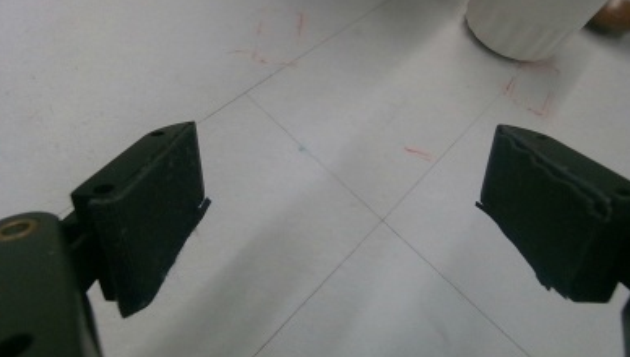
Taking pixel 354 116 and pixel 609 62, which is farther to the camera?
pixel 609 62

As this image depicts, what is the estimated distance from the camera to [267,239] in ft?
0.47

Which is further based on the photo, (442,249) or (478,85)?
(478,85)

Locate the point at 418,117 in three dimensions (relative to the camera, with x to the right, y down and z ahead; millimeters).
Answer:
(54, -32, 184)

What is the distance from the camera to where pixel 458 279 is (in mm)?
147

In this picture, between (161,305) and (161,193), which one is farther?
(161,305)

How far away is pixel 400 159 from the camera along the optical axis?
0.561 ft

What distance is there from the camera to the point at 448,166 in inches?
6.80

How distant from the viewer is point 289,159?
0.16m

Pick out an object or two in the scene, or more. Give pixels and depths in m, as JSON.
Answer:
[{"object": "cup", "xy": [536, 13], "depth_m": 0.181}]

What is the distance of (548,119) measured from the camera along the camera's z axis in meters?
0.19

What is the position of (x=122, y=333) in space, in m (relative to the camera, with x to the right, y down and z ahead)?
(-0.067, 0.054, 0.123)

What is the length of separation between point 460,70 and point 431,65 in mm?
18

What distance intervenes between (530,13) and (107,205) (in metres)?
0.21

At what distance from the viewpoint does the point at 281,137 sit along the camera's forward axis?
16.8 cm

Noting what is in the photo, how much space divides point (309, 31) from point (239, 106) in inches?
2.61

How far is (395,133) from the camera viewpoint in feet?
0.58

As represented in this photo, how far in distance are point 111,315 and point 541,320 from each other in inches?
6.57
